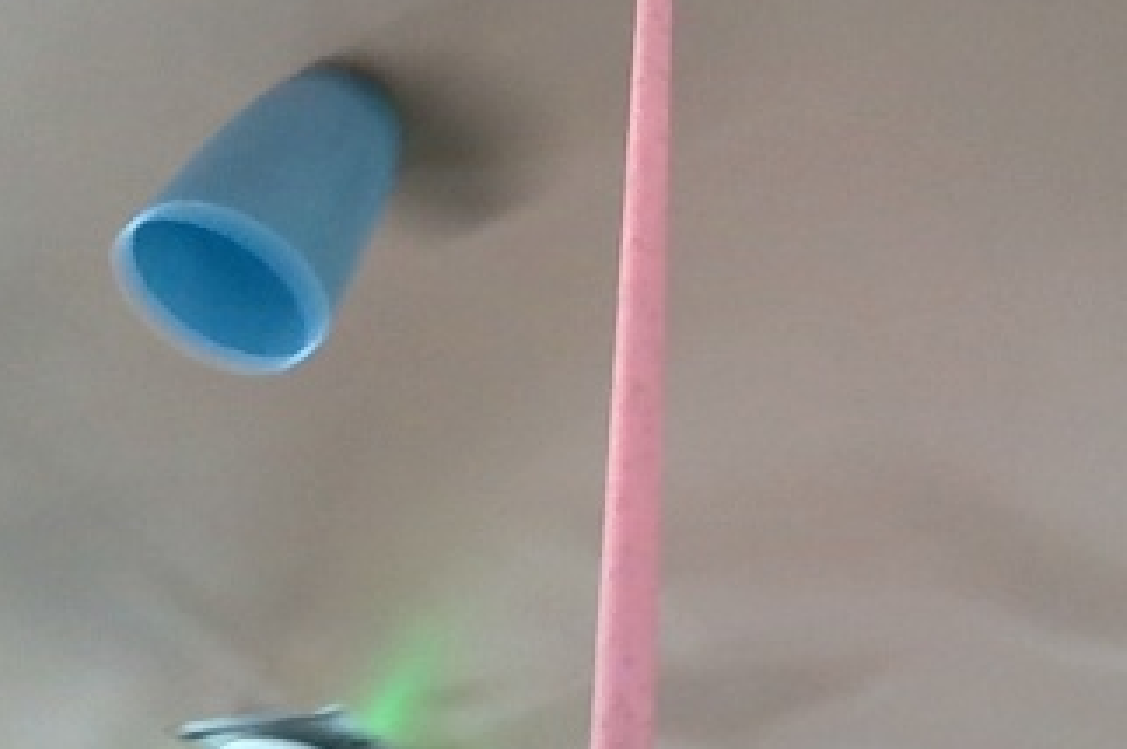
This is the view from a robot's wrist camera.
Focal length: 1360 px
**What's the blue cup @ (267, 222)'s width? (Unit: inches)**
2.8 inches

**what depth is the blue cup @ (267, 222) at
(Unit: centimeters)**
47.1 centimeters

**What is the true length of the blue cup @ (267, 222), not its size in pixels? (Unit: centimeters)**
12.4 centimeters

